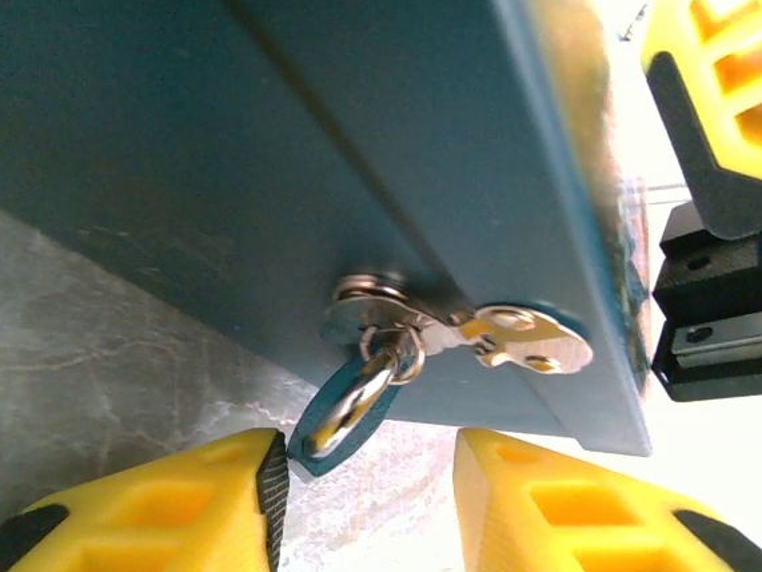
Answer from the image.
Compared with panning left, does panning the camera right carry less or more chance of the flat silvery key at column 529, row 338 blocking the middle of the view? More.
If the image were rotated 180 degrees, which side of the flat silvery key at column 529, row 338 would the padlock at column 342, row 418 be on, left or right? Right.
